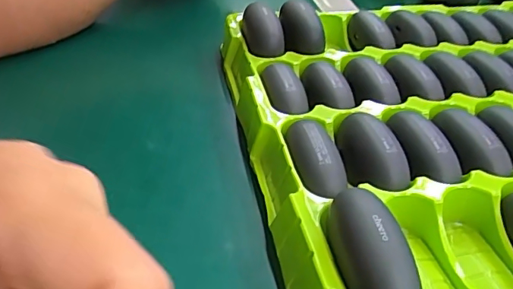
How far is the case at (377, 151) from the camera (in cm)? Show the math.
Edges: (372, 115), (372, 185)
Actual size ≈ 3.8 cm
Apparent size = 185 - 115 = 70 px
Focal length ≈ 500 px
Depth = focal length × actual size / apparent size = 500 × 3.8 / 70 = 27.1 cm
